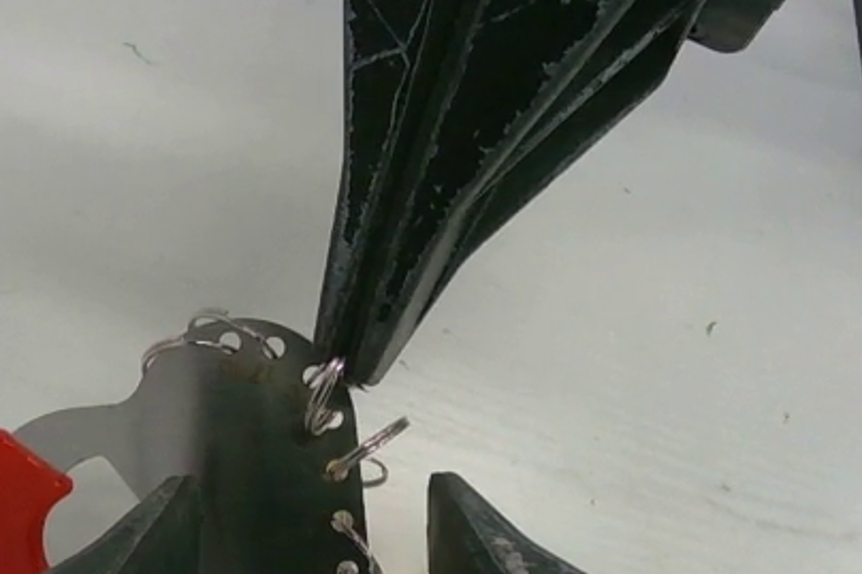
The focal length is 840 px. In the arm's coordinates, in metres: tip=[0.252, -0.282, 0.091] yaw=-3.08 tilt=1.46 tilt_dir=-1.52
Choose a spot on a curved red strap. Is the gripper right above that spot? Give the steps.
Curved red strap: at (5, 491)
Spot straight below the gripper: (309, 506)
Gap right in the image ≈ -0.058 m
Gap up in the image ≈ 0.005 m
Image right, in the arm's axes = (cos(yaw), sin(yaw)) = (cos(-3.08), sin(-3.08)) = (-0.998, -0.062)
Image up, in the arm's axes = (-sin(yaw), cos(yaw)) = (0.062, -0.998)
Move = gap right × image right + gap up × image up = -0.058 × (-0.998, -0.062) + 0.005 × (0.062, -0.998) = (0.058, -0.001) m
Target = tip + move = (0.252, -0.282) + (0.058, -0.001) = (0.310, -0.283) m
Distance to move = √(0.058² + (-0.001)²) = 0.058 m
Lined up (within 0.02 m)? 0.058 ≥ 0.02, so no
